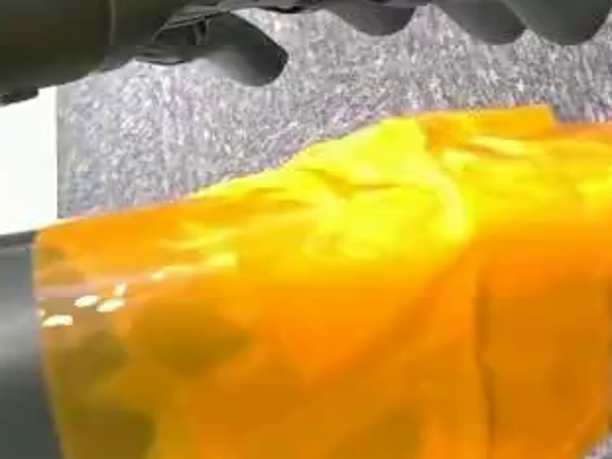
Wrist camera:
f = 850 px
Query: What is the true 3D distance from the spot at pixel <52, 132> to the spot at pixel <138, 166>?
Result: 0.32 m
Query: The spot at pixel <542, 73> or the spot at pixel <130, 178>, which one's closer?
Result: the spot at pixel <542, 73>
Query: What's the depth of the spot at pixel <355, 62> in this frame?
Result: 0.89 m
